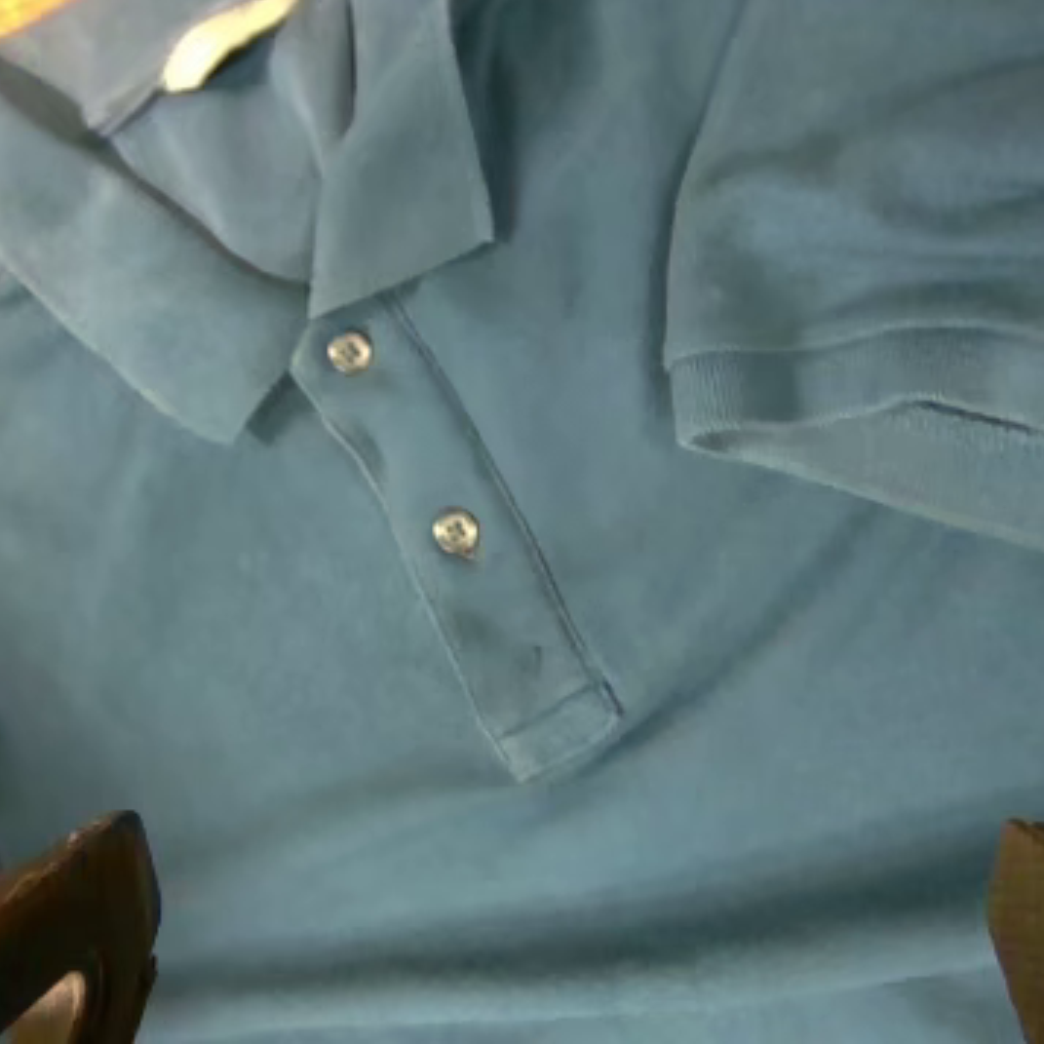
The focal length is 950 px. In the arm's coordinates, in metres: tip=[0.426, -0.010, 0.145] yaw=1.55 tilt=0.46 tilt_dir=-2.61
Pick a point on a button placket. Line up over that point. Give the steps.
Button placket: at (457, 533)
Going straight down, the gripper lands at: (746, 627)
Gap right in the picture ≈ -0.081 m
Gap up in the picture ≈ 0.022 m
Picture right, in the arm's axes = (cos(yaw), sin(yaw)) = (cos(1.55), sin(1.55)) = (0.021, 1.000)
Picture up, in the arm's axes = (-sin(yaw), cos(yaw)) = (-1.000, 0.021)
Move = gap right × picture right + gap up × picture up = -0.081 × (0.021, 1.000) + 0.022 × (-1.000, 0.021) = (-0.024, -0.081) m
Goal = tip + move = (0.426, -0.010) + (-0.024, -0.081) = (0.402, -0.091) m
Distance to move = √((-0.024)² + (-0.081)²) = 0.084 m
Lined up before moving (within 0.02 m)? 0.084 ≥ 0.02, so no
